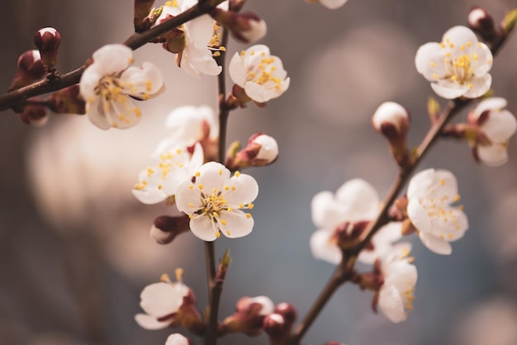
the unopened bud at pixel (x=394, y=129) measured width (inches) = 0.4
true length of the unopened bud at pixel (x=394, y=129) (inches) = 0.8
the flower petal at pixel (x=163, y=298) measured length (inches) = 0.5
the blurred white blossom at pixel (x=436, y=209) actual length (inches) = 1.0
